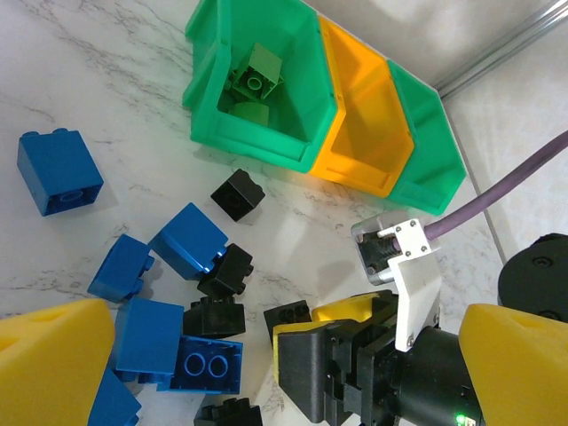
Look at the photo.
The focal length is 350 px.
Taking the orange bin at (364, 169) as the reference, how far behind it is the point at (420, 85) in depth in inches? Just the number.
4.4
Which is closest to the camera between the point at (259, 153) and the point at (159, 399)?
point at (159, 399)
Let me know the depth of the point at (103, 43). Give it in inches. Just the number.
11.4
What's the z-distance of the point at (398, 280) from the camera in inches? Just the number.
7.4
How far is the point at (259, 153) from the orange bin at (364, 169) in inches? Just the number.
5.0
More than 7 inches between the camera and the point at (258, 277)?
yes
Is the point at (390, 370) at less than 4 inches from the camera?
no
